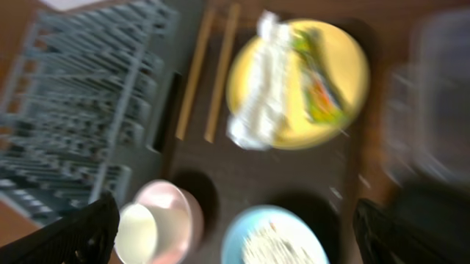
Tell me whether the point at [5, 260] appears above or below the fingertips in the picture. Below
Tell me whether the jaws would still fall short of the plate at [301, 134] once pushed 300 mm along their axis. No
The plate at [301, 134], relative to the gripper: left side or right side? right
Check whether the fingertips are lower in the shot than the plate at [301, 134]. Yes
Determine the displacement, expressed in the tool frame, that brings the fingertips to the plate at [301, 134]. Right by 89 mm, down by 64 mm, forward by 214 mm
